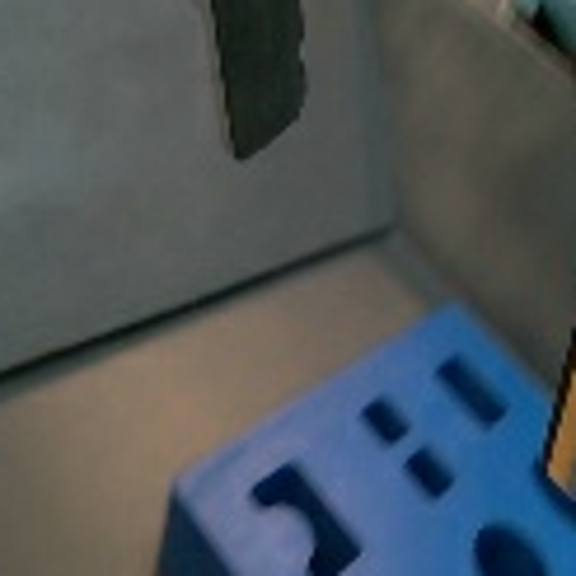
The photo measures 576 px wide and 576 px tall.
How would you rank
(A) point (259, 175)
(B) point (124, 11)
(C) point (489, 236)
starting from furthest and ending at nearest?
(C) point (489, 236) > (A) point (259, 175) > (B) point (124, 11)

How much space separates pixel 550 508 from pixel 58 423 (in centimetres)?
26.6

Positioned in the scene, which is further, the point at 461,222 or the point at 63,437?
the point at 461,222

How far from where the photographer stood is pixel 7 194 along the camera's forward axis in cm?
41.3

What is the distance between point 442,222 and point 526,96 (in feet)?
0.322

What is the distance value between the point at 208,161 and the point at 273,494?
202 millimetres

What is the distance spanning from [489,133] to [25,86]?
0.322 meters

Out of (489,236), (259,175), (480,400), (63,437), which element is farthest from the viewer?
(489,236)

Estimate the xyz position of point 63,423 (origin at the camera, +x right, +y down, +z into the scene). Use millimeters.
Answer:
(-118, 55, 397)

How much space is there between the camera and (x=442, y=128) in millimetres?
583

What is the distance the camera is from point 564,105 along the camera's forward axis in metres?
0.518

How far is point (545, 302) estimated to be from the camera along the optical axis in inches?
20.90

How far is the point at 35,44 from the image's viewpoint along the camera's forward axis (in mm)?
436

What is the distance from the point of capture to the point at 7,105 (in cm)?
42.0

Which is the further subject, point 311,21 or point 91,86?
point 311,21

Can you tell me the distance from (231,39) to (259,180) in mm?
368

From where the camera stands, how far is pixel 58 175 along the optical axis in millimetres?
432

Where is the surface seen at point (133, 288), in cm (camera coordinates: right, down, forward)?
(-9.1, 0.1, 45.1)

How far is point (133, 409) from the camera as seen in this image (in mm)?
416

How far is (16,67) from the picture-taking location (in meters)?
0.426

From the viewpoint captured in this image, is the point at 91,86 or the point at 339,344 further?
the point at 339,344

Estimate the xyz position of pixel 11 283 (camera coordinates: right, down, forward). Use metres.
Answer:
(-0.145, -0.001, 0.408)

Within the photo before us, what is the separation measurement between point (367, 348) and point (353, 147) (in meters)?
0.141
